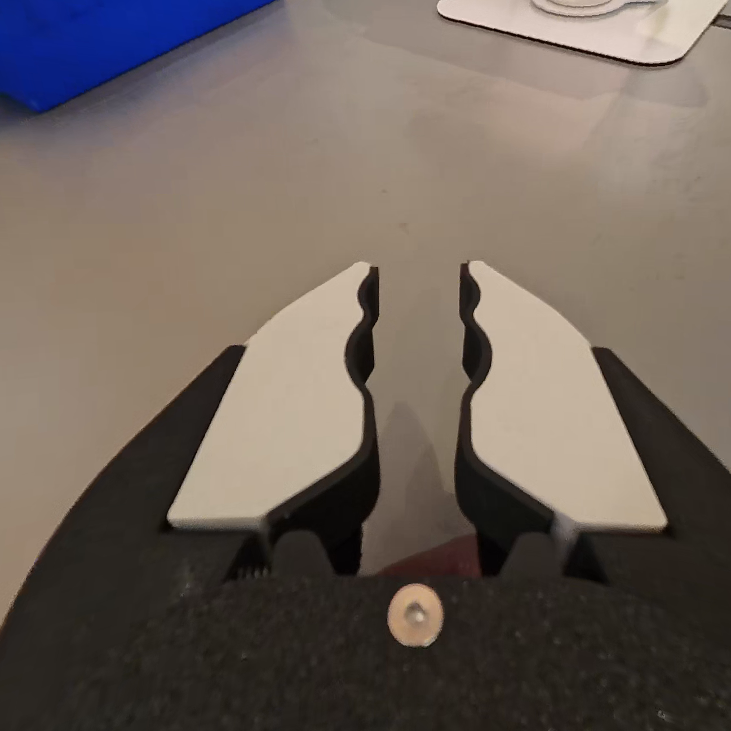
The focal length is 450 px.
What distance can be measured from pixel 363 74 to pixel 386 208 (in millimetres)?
165

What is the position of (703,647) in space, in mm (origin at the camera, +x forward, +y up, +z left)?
(48, -29, -35)

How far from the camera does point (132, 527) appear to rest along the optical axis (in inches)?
2.73

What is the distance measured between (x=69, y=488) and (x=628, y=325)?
0.809 ft

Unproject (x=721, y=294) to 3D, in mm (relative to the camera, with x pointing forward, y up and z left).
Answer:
(194, 34, -170)

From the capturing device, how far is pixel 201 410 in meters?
0.085

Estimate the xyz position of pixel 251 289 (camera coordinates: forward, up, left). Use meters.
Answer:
(0.244, 0.042, 0.058)

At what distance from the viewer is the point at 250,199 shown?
0.924 ft

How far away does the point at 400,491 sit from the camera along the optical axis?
181 millimetres

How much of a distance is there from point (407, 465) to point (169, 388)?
4.50 inches

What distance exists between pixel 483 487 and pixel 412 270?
0.176m

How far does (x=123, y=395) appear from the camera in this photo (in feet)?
0.738

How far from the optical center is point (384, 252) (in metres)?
0.243

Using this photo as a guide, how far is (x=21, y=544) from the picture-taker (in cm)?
19.9

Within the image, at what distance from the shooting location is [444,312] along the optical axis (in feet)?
0.712

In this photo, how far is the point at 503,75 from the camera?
12.30 inches
